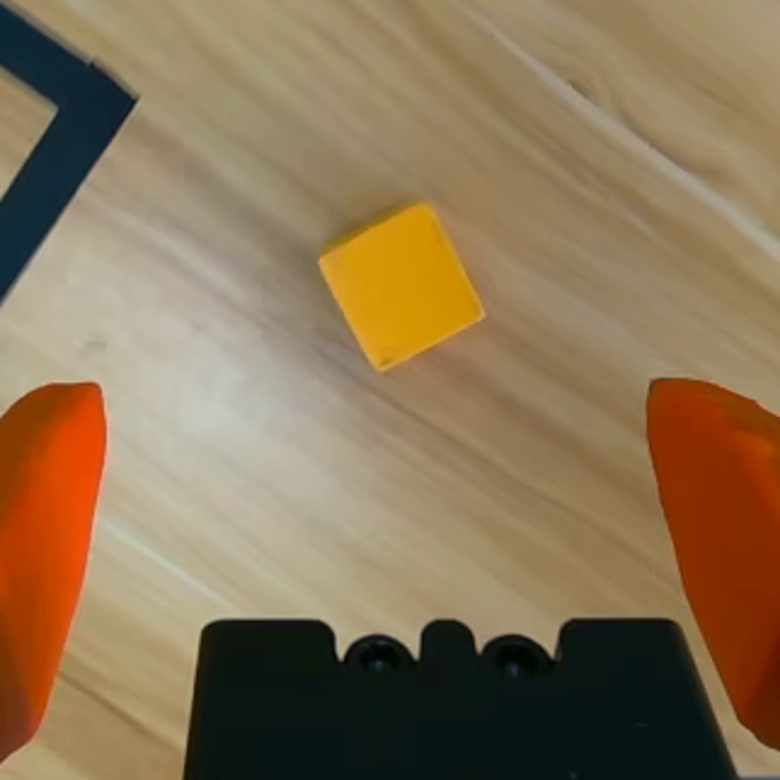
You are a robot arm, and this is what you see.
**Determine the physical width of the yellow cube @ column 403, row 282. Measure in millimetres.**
39mm

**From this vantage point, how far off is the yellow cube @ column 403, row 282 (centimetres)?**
28.7cm

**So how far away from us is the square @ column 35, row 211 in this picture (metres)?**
0.323m

